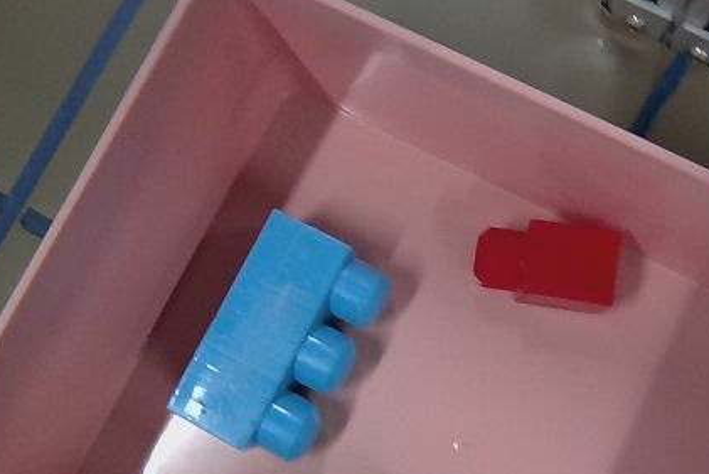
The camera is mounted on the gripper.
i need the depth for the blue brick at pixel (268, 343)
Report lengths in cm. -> around 33.5 centimetres
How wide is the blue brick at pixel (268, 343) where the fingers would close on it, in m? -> around 0.061 metres
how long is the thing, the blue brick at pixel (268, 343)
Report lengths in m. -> around 0.097 metres
